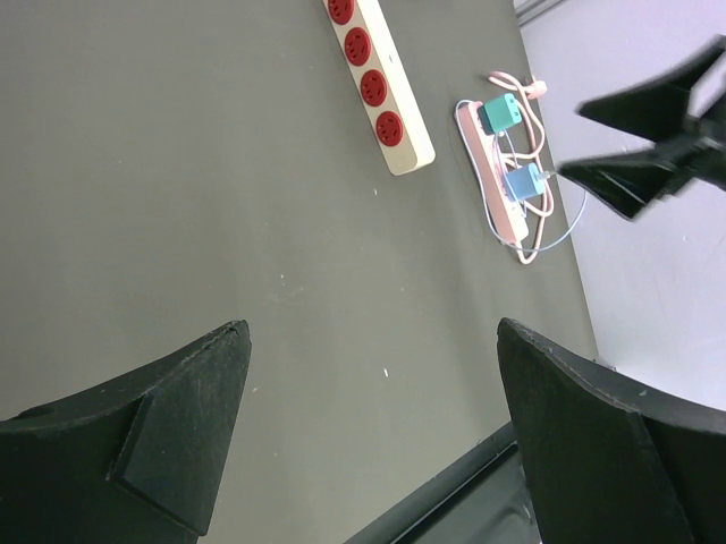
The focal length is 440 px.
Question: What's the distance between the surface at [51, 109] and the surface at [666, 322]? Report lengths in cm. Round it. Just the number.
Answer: 92

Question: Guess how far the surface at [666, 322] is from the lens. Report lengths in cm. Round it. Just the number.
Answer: 79

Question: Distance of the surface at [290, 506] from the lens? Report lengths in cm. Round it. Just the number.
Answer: 34

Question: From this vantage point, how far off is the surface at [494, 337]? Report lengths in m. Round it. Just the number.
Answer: 0.58

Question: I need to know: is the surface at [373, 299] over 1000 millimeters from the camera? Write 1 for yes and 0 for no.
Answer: 0

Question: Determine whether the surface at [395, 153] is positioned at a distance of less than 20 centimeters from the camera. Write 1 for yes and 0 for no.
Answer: 0

